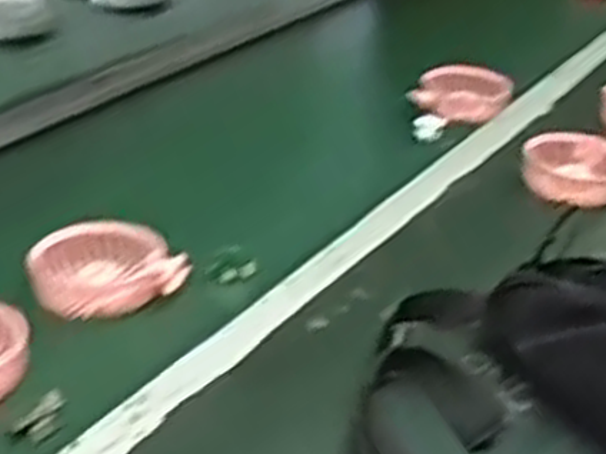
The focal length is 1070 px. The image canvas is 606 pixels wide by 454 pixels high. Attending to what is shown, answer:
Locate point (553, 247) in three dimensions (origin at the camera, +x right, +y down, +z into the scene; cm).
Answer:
(16.0, 1.3, 66.9)

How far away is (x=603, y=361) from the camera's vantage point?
0.617 metres

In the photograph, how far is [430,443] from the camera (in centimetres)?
61.6

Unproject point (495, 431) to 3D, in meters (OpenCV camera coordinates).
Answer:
(0.114, 0.122, 0.627)

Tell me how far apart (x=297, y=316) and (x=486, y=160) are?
0.296 metres

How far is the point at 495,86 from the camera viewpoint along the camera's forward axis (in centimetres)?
106.1

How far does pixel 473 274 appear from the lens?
3.272 feet

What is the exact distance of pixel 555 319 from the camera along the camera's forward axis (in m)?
0.635

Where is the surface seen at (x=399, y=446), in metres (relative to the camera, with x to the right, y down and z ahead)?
(0.055, 0.126, 0.609)

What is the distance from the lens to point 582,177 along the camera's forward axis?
890 mm

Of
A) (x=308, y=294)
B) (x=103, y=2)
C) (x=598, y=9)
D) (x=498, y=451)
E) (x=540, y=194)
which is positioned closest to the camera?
(x=498, y=451)

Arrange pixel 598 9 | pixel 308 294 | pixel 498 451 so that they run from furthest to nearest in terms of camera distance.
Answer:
pixel 598 9 → pixel 308 294 → pixel 498 451

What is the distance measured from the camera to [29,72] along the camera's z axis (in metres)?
1.356

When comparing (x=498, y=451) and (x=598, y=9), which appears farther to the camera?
(x=598, y=9)

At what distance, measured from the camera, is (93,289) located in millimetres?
756

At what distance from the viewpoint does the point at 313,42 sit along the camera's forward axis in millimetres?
1547

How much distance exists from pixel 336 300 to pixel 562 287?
16.7cm

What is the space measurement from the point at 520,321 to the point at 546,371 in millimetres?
34

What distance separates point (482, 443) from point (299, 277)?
0.200 m

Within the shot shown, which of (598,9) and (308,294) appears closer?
(308,294)

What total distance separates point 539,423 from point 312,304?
17.7 centimetres

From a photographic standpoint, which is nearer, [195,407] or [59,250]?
[195,407]

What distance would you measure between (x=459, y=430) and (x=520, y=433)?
0.120ft
